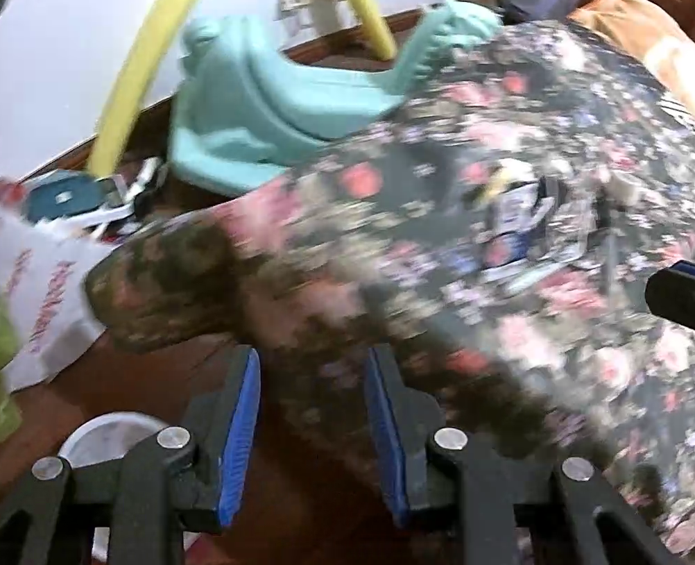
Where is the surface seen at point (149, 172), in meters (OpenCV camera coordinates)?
(-0.395, -0.217, 0.768)

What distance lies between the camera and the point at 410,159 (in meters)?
0.294

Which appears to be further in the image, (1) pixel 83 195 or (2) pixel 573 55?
(1) pixel 83 195

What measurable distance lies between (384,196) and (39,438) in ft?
2.183

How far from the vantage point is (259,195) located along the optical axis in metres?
0.244

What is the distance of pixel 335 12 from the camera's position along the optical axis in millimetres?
986

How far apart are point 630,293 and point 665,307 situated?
17.5 cm

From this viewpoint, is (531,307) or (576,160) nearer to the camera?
(531,307)

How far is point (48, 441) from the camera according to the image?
0.535m

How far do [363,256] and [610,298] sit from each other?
190mm

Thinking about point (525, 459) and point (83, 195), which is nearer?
point (525, 459)

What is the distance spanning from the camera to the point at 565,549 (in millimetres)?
55

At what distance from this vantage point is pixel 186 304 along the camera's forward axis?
0.316 metres

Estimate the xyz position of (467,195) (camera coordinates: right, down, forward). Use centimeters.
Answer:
(8.6, -6.0, 28.9)

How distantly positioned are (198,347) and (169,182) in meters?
0.353

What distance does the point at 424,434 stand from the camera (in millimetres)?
84

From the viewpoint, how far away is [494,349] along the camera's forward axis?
22.3 centimetres

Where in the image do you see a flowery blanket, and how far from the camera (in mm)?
(555,304), 263 mm
